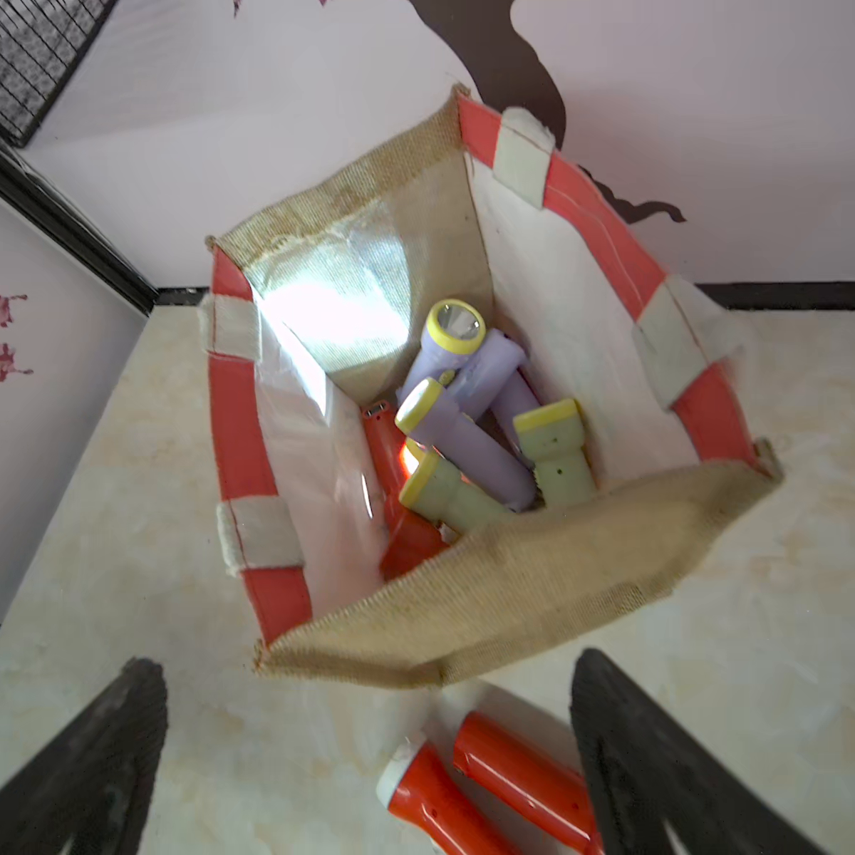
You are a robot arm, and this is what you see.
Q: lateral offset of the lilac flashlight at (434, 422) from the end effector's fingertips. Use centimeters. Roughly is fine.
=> Around 5 centimeters right.
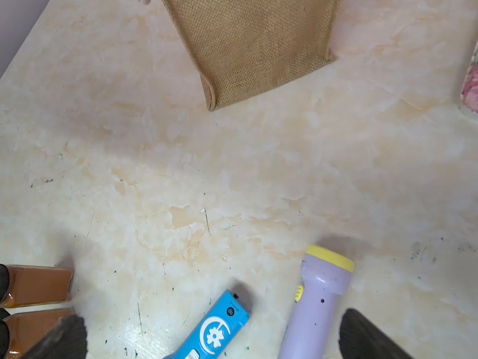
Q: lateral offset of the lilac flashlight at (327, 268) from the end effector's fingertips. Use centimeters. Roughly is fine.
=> Around 11 centimeters right.
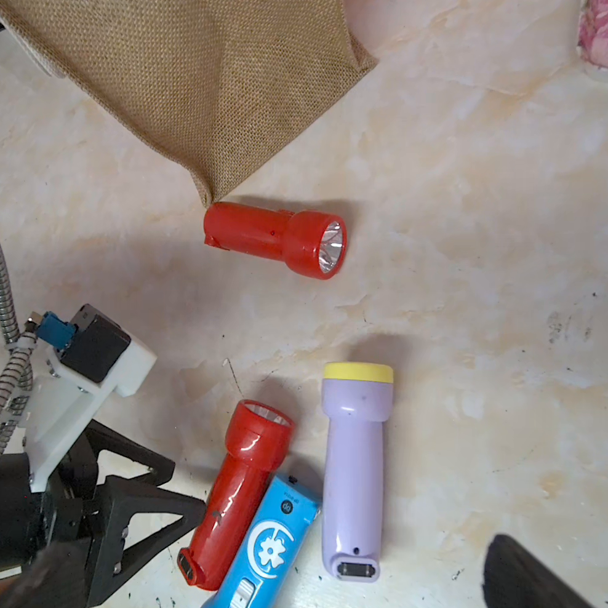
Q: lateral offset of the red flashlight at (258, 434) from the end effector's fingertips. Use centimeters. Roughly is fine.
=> Around 2 centimeters left.
